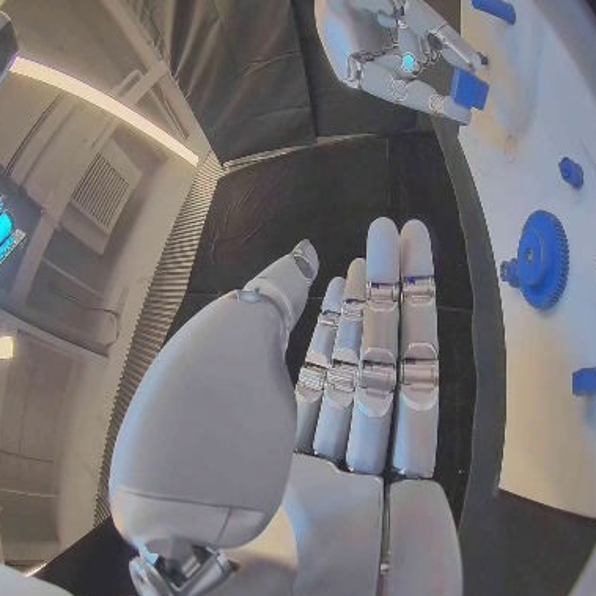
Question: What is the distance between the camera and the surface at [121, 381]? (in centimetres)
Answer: Its depth is about 108.8 cm.

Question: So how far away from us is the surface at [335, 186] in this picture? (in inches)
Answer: Around 39.2 in.

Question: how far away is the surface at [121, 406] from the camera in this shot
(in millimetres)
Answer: Estimated at 995 mm.

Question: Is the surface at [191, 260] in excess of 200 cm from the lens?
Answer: no

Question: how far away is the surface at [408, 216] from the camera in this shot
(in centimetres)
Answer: Depth: 78.7 cm.

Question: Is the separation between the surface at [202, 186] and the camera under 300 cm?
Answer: yes

